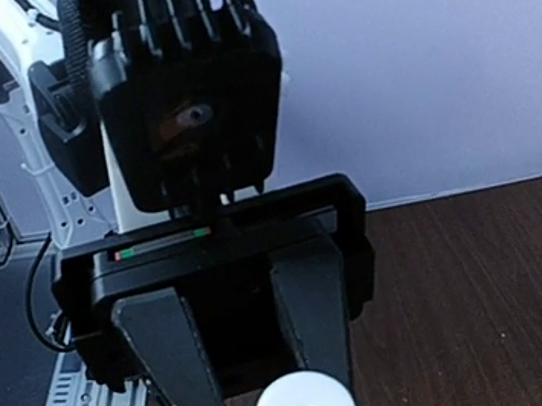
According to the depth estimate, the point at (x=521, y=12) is 26 inches from the camera.
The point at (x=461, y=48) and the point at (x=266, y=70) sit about 27 inches from each other.
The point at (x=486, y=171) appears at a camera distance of 32 inches.
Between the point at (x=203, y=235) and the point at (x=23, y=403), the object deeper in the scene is the point at (x=23, y=403).
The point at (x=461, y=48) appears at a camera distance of 27 inches.
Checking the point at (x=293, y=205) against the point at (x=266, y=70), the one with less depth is the point at (x=266, y=70).
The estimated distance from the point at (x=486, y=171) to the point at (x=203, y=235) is 30 inches.
